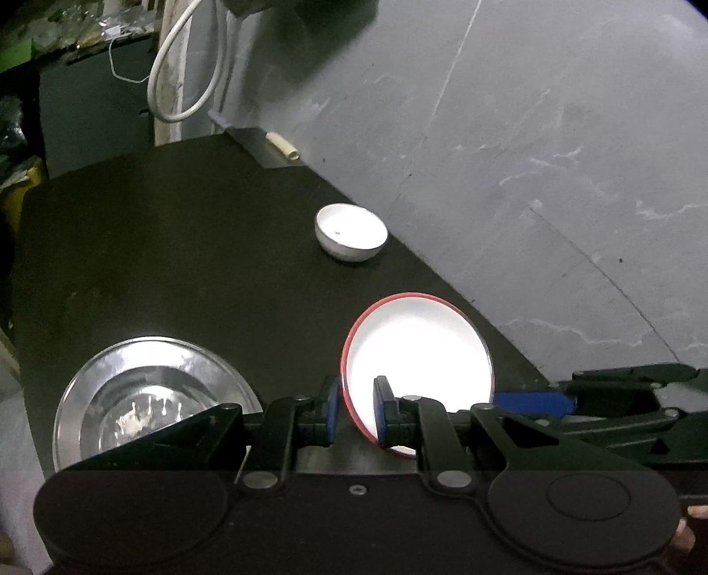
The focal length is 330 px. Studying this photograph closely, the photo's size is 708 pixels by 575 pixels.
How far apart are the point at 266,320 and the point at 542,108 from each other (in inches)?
13.62

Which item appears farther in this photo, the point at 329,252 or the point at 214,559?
the point at 329,252

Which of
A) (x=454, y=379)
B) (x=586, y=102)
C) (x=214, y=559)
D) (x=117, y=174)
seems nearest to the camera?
(x=214, y=559)

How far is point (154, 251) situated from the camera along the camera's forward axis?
0.311 meters

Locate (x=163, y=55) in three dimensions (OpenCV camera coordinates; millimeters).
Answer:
(-372, -476, 412)

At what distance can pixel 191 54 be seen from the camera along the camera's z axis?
0.533 metres

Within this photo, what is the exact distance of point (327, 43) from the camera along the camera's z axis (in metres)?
0.387

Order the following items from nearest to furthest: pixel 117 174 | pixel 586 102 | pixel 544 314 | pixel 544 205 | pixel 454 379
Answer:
1. pixel 454 379
2. pixel 586 102
3. pixel 544 205
4. pixel 544 314
5. pixel 117 174

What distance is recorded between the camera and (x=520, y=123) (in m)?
0.274

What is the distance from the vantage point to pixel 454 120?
324 mm

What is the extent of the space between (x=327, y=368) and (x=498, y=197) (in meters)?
0.256

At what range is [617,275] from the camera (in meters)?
0.260

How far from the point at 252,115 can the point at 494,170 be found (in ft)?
1.707

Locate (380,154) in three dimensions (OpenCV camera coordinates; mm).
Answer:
(32, -205, 418)

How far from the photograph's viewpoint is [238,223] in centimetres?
37.8

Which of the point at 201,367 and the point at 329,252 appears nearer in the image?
the point at 201,367

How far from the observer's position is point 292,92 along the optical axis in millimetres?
481

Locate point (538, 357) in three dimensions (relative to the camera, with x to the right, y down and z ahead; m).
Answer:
(0.223, 0.065, 0.361)

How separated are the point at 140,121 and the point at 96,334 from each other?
40.62 inches

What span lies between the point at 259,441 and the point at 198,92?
0.857 metres

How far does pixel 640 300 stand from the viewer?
0.247 meters

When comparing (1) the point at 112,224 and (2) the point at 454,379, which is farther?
(1) the point at 112,224

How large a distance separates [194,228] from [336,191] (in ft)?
0.747
